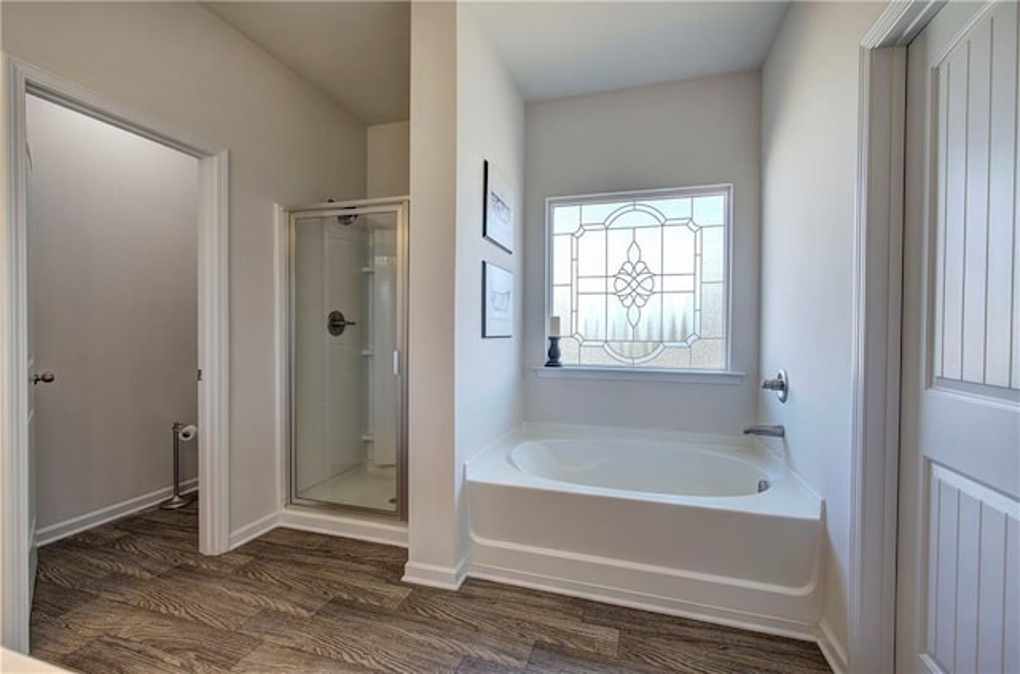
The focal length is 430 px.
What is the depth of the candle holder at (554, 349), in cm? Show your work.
Edges: (553, 335), (553, 367)
Physical span ≈ 20.7 cm
Apparent span = 367 - 335 = 32 px
Depth = focal length × physical span / apparent span = 430 × 20.7 / 32 = 278.2 cm
